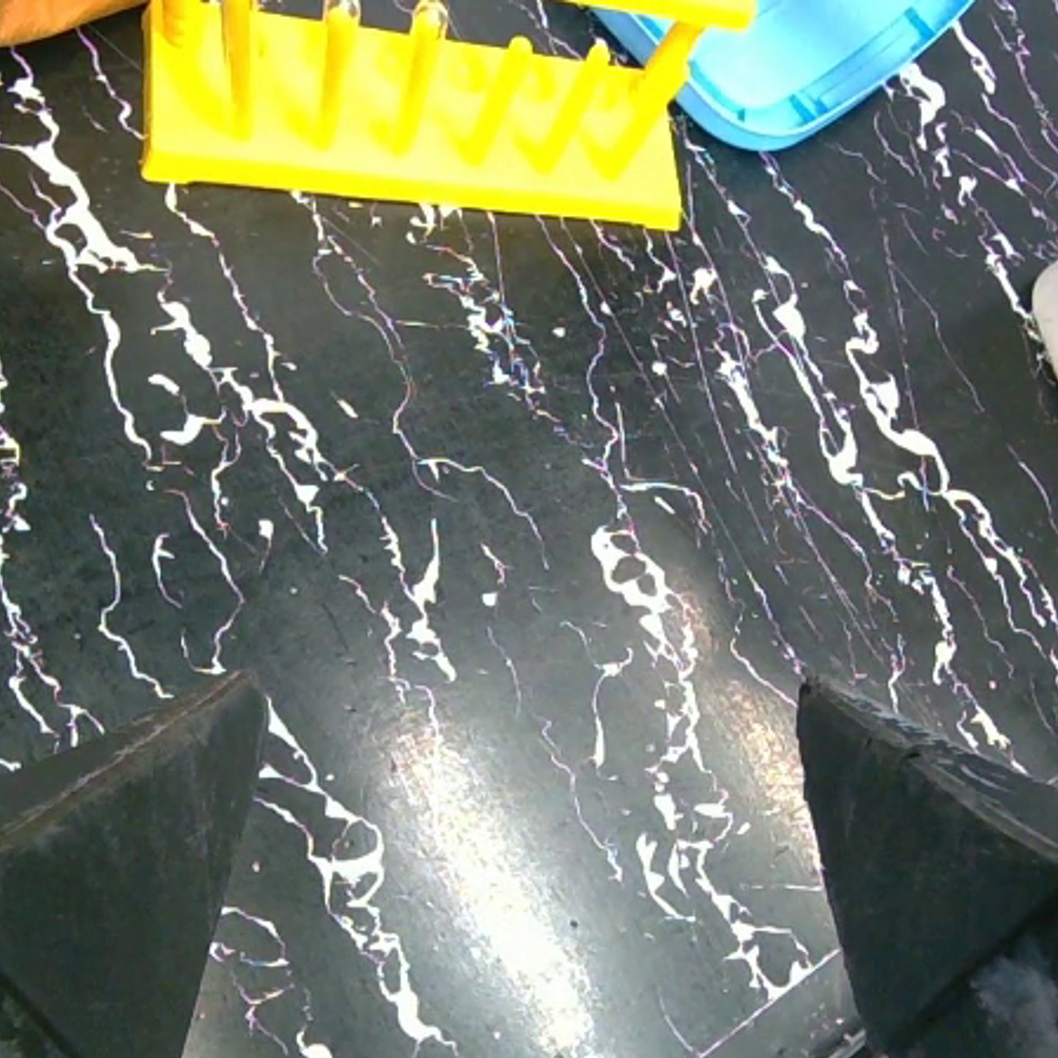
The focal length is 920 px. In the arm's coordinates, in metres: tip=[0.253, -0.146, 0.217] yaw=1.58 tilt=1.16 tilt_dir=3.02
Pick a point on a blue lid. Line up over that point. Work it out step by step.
Blue lid: pixel (785, 76)
Going straight down, the gripper lands at: (363, 768)
Gap right in the picture ≈ 0.193 m
Gap up in the picture ≈ 0.357 m
Picture right, in the arm's axes = (cos(yaw), sin(yaw)) = (cos(1.58), sin(1.58)) = (-0.009, 1.000)
Picture up, in the arm's axes = (-sin(yaw), cos(yaw)) = (-1.000, -0.009)
Move = gap right × picture right + gap up × picture up = 0.193 × (-0.009, 1.000) + 0.357 × (-1.000, -0.009) = (-0.359, 0.190) m
New position = tip + move = (0.253, -0.146) + (-0.359, 0.190) = (-0.106, 0.044) m
Length of the move = √((-0.359)² + 0.190²) = 0.406 m
Lined up already (within 0.02 m)? 0.406 ≥ 0.02, so no
